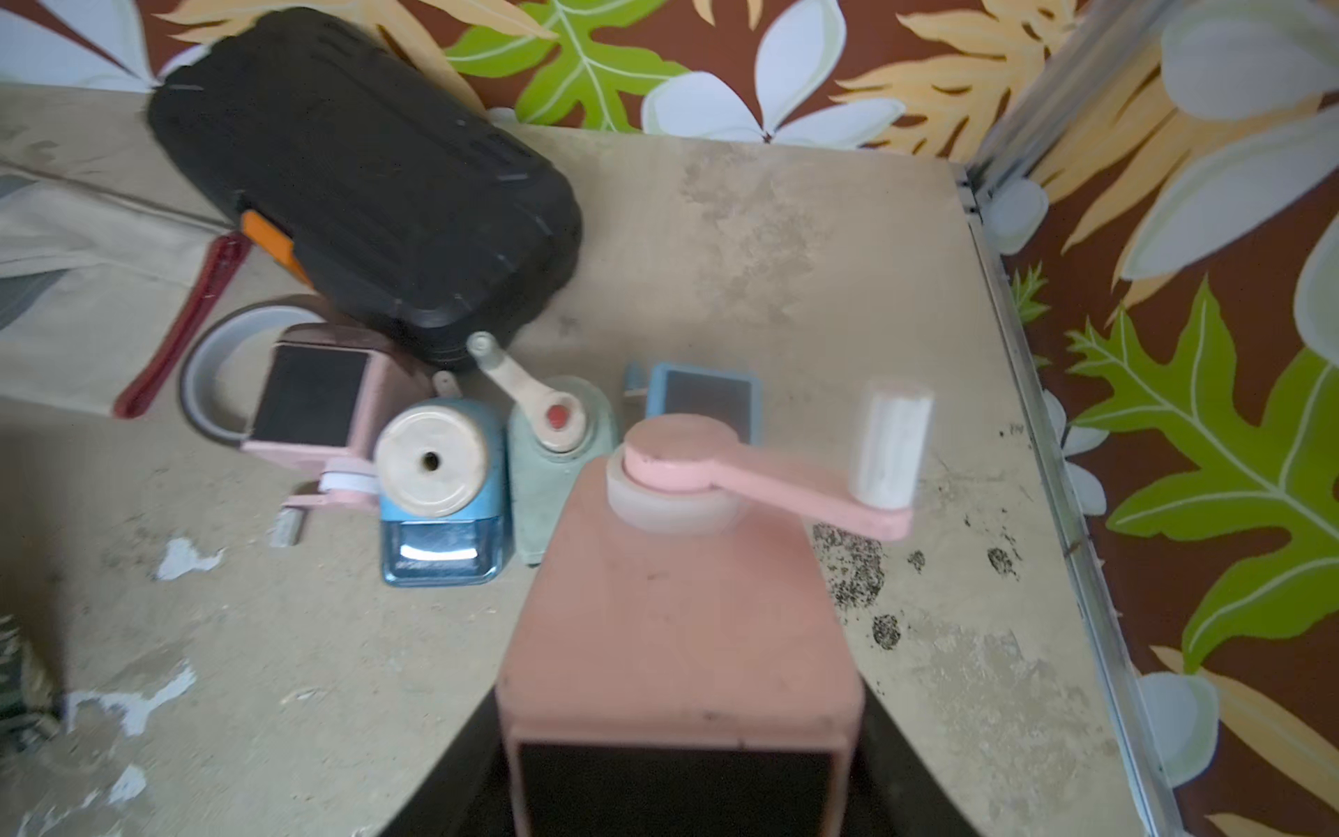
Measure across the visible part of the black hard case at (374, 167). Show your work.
Physical size ≈ 13.8 cm
Endpoints: (304, 269), (432, 83)
Apparent size = √((432 - 304)² + (269 - 83)²) = 226 px
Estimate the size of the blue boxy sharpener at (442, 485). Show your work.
Physical size ≈ 8.3 cm
Endpoints: (437, 398), (449, 585)
Apparent size = √((449 - 437)² + (585 - 398)²) = 187 px
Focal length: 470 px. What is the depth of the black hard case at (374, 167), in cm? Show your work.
Distance from the camera = focal length · physical size / apparent size = 470 · 13.8 / 226 = 28.7 cm
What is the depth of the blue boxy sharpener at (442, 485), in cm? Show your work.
Distance from the camera = focal length · physical size / apparent size = 470 · 8.3 / 187 = 20.9 cm
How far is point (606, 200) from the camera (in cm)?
37.2
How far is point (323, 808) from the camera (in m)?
0.230
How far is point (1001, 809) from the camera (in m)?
0.264
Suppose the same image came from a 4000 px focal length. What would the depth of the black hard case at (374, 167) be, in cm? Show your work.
Distance from the camera = focal length · physical size / apparent size = 4000 · 13.8 / 226 = 244.2 cm
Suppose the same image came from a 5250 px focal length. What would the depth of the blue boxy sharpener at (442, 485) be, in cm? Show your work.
Distance from the camera = focal length · physical size / apparent size = 5250 · 8.3 / 187 = 233.0 cm
